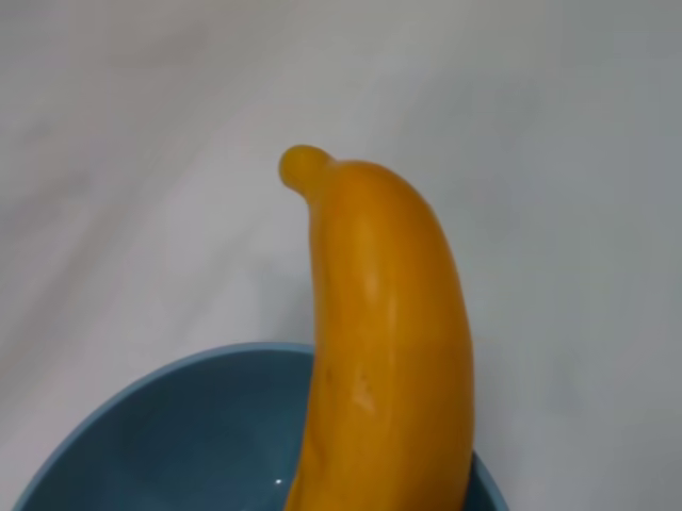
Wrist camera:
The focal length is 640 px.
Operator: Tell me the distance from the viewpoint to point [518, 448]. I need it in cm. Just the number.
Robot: 28.0
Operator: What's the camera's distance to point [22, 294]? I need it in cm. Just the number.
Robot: 37.6
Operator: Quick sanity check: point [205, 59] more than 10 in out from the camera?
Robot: Yes.
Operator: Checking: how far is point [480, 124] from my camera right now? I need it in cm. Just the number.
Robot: 36.8
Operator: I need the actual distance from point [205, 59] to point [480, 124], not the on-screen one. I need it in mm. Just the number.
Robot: 200
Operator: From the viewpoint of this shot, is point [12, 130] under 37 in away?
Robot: Yes.
